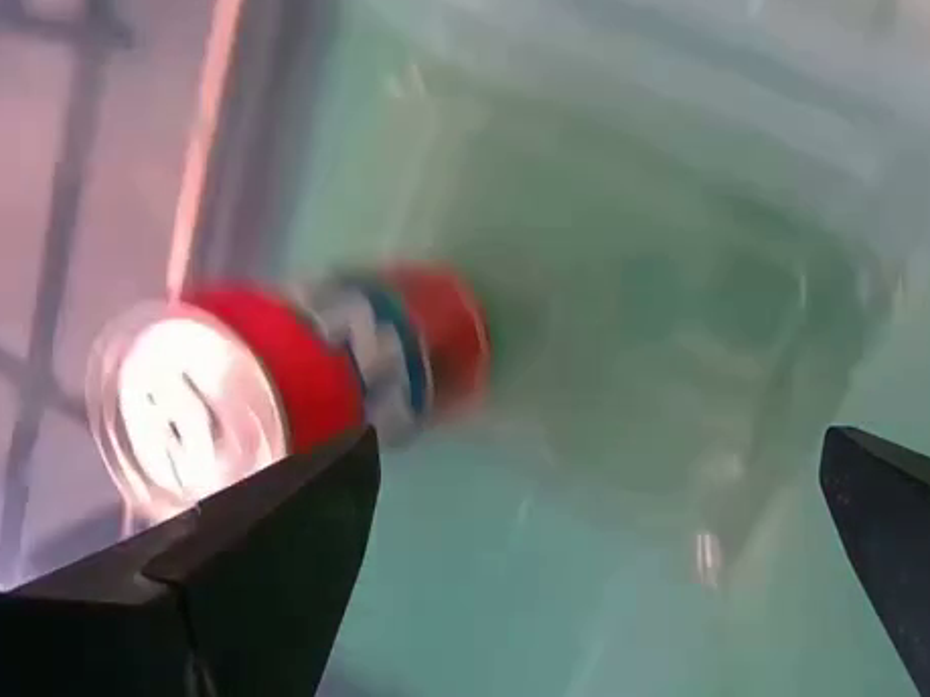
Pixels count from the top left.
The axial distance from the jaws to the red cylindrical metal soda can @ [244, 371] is 1.9 in.
